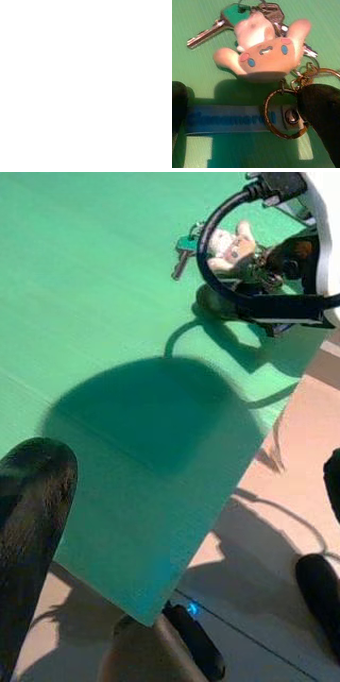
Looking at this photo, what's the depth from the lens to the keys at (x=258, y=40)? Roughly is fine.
10 centimeters
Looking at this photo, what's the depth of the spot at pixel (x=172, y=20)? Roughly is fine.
12 centimeters
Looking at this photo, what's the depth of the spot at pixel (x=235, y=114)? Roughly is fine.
10 centimeters
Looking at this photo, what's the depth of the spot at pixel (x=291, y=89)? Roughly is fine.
11 centimeters
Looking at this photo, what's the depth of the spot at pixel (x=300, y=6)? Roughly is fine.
14 centimeters
